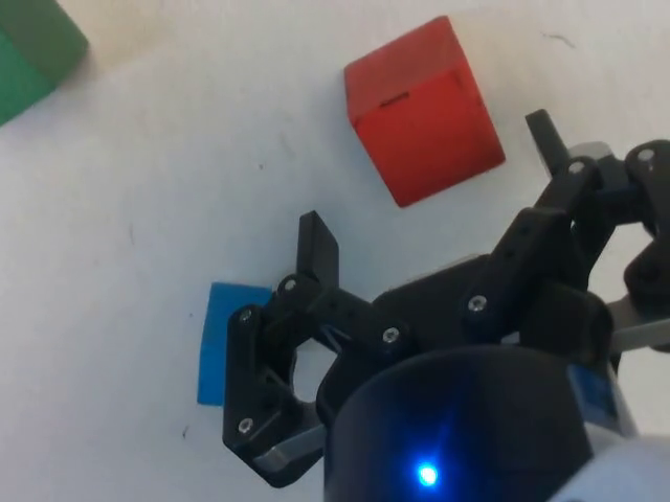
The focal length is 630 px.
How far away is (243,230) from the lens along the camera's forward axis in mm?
339

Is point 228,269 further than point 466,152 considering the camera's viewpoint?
Yes

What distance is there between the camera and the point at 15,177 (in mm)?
314

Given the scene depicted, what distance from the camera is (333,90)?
0.289 meters

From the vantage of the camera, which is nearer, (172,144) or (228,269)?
(172,144)

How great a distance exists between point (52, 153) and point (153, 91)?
0.201 ft

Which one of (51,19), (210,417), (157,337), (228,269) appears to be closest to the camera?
(51,19)

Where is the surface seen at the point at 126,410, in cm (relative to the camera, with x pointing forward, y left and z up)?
(43.3, 14.2, -10.0)

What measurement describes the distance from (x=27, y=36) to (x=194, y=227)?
127 mm

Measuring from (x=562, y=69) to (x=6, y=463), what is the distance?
45.3cm

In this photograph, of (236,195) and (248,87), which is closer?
(248,87)

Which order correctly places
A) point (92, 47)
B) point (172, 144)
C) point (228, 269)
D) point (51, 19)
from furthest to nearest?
1. point (228, 269)
2. point (172, 144)
3. point (92, 47)
4. point (51, 19)

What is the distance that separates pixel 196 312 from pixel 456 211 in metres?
0.162

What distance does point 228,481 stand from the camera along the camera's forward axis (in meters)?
0.494

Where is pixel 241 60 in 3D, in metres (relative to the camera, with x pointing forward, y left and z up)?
(0.279, 0.042, 0.088)

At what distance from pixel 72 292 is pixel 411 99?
0.230m

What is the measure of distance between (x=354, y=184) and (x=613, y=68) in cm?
12.9

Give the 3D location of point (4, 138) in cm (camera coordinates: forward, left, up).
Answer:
(30.0, 15.5, 5.8)

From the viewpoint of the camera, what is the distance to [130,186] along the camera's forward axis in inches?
12.54

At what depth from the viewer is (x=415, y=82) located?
23.8 cm

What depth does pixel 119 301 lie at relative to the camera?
14.50 inches

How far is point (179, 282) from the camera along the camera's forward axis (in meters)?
0.361

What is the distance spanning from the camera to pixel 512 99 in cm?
29.6
